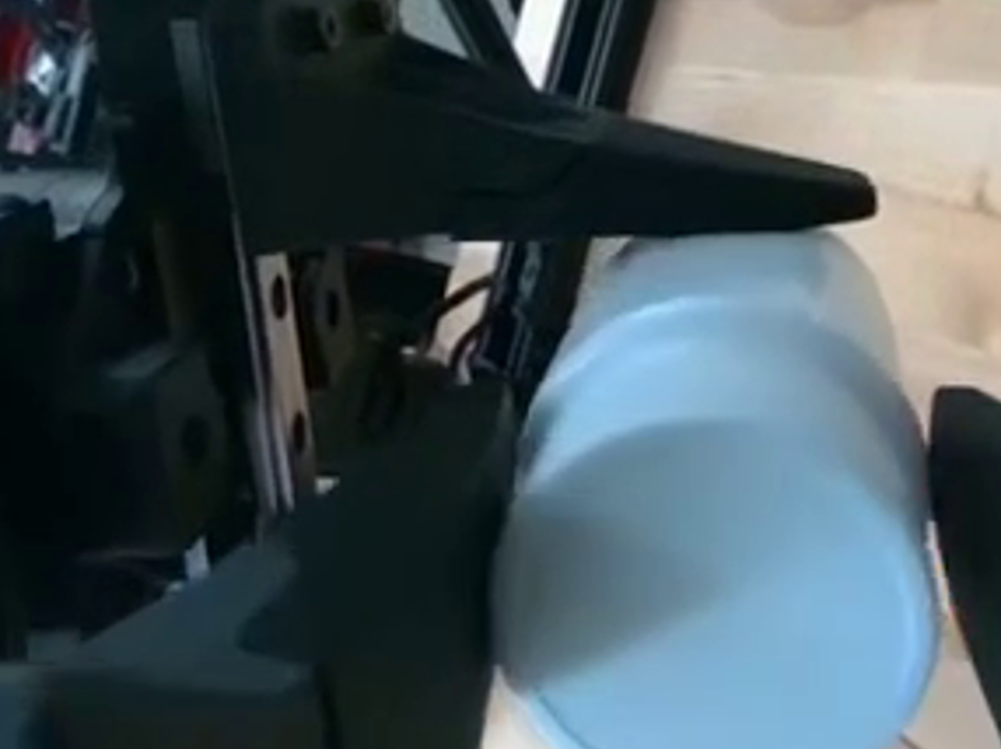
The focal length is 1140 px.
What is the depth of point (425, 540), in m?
0.074
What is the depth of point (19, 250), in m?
0.124
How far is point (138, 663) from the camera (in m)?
0.058
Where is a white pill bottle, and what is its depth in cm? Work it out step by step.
Location: (719, 488)
Endpoints: (505, 523), (929, 523)
Size in the image = 929 - 505 = 424 px
Actual size: about 3.3 cm
Depth = focal length * actual size / size in the image = 1140 * 3.3 / 424 = 8.9 cm
